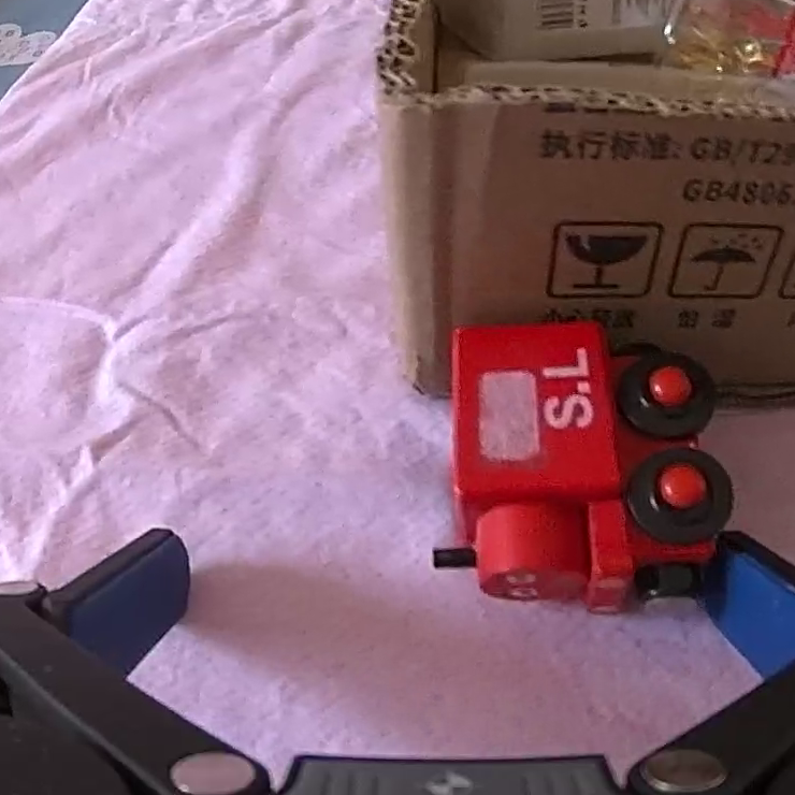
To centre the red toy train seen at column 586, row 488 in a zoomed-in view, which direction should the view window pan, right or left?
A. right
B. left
A
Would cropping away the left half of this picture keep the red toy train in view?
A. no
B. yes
B
